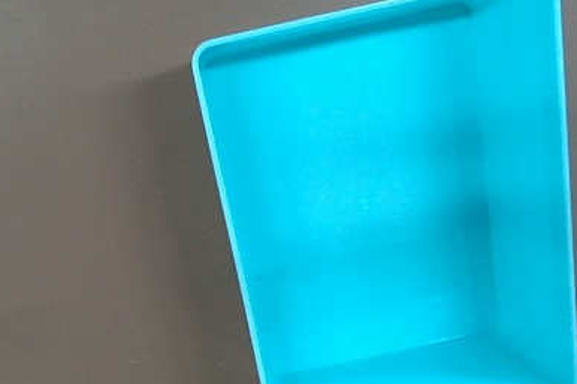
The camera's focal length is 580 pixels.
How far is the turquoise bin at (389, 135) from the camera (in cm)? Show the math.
Physical size: about 25.9 cm
Edges: (234, 250), (569, 179)
Apparent size = sqrt((569 - 234)^2 + (250 - 179)^2) = 342 px
Depth = focal length * physical size / apparent size = 580 * 25.9 / 342 = 43.9 cm
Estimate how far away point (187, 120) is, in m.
0.479
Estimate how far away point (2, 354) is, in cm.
52.6
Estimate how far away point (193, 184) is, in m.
0.493
